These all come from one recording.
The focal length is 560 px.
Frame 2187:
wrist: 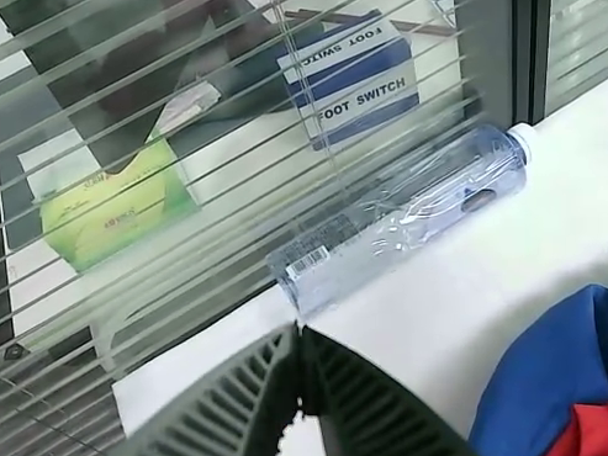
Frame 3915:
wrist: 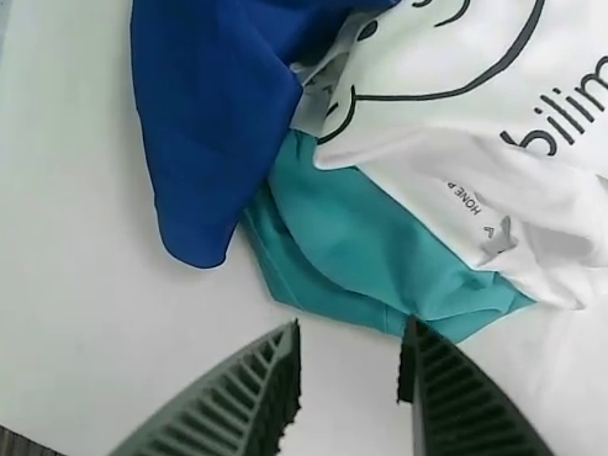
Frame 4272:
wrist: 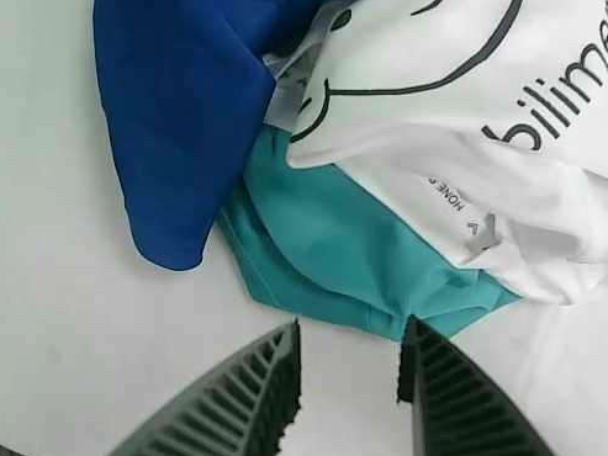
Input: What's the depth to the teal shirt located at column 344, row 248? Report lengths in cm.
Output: The range from the camera to the teal shirt located at column 344, row 248 is 24.7 centimetres.
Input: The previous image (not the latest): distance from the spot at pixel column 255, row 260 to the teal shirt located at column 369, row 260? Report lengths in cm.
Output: The spot at pixel column 255, row 260 and the teal shirt located at column 369, row 260 sit about 7.6 centimetres from each other.
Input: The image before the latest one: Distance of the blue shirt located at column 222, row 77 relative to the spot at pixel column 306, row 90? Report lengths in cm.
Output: Measured point to point, the spot at pixel column 306, row 90 and the blue shirt located at column 222, row 77 are 3.7 centimetres apart.
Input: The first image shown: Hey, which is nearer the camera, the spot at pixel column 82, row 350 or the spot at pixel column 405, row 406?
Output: Between the spot at pixel column 82, row 350 and the spot at pixel column 405, row 406, the one more in the foreground is the spot at pixel column 405, row 406.
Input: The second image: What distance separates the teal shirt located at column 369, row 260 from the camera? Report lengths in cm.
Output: The estimated depth of the teal shirt located at column 369, row 260 from the camera is 25.5 centimetres.
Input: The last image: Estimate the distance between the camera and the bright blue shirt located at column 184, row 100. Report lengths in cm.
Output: Looking through the camera, the bright blue shirt located at column 184, row 100 is about 23.6 centimetres away.
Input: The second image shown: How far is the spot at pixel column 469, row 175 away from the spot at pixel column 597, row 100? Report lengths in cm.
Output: The 3D distance between the spot at pixel column 469, row 175 and the spot at pixel column 597, row 100 comes to 4.9 centimetres.
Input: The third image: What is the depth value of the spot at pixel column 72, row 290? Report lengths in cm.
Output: The spot at pixel column 72, row 290 appears at a camera distance of 32.7 centimetres.
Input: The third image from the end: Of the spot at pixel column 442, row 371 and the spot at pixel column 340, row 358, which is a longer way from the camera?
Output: Comparing how far the spot at pixel column 442, row 371 and the spot at pixel column 340, row 358 are from the camera, the farther is the spot at pixel column 442, row 371.
